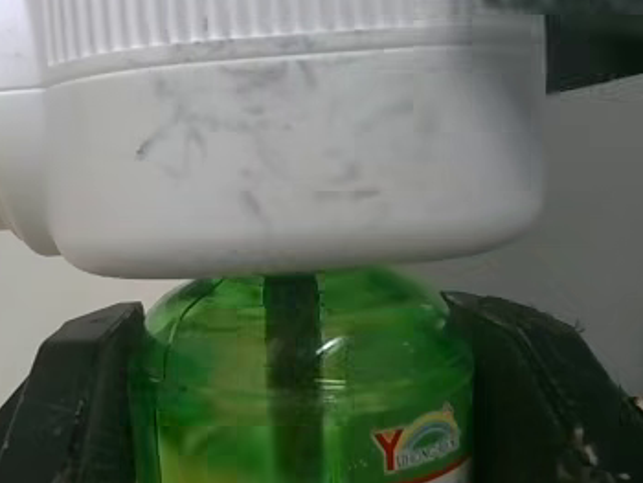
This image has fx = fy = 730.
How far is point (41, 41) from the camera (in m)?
0.068
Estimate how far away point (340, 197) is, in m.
0.061
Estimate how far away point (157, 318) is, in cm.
8.9
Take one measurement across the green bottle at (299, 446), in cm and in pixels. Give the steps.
Actual span ≈ 3.8 cm
Edge pixels: (137, 457), (471, 435)
Apparent span = √((471 - 137)² + (457 - 435)²) = 335 px
